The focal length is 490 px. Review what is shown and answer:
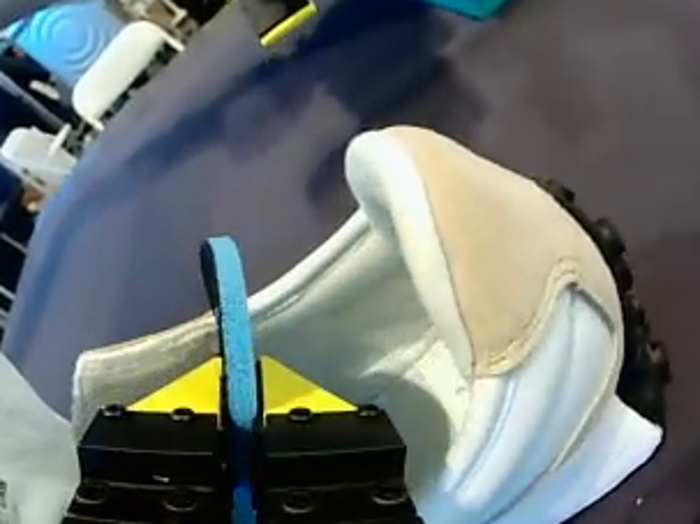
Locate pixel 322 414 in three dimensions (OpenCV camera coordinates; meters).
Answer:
(-0.004, 0.030, 0.093)

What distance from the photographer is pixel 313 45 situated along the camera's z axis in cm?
41.2

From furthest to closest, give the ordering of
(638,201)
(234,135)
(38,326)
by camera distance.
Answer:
(38,326) → (234,135) → (638,201)

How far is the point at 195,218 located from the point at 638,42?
33.6 cm

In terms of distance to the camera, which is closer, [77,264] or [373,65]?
[373,65]

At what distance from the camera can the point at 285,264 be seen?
0.28 meters

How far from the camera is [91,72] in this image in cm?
149.4

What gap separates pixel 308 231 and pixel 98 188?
481 mm

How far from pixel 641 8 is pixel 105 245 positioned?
524 mm

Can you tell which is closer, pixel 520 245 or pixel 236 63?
pixel 520 245

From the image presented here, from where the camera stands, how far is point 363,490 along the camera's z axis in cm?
7.6

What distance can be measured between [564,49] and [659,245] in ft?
0.41

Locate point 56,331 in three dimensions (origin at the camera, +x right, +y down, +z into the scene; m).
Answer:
(-0.302, 0.084, 0.444)

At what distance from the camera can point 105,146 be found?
717mm

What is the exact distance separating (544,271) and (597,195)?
11.7 cm

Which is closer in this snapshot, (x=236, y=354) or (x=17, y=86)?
(x=236, y=354)

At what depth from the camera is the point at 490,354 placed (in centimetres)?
8.3

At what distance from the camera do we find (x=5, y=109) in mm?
3719

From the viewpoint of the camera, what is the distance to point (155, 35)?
1.53 meters

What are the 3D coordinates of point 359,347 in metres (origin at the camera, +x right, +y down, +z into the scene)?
(0.003, 0.024, 0.137)

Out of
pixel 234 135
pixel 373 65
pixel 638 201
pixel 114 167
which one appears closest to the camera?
pixel 638 201

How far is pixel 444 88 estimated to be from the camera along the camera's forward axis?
0.885ft

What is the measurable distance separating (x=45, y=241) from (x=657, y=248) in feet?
2.60
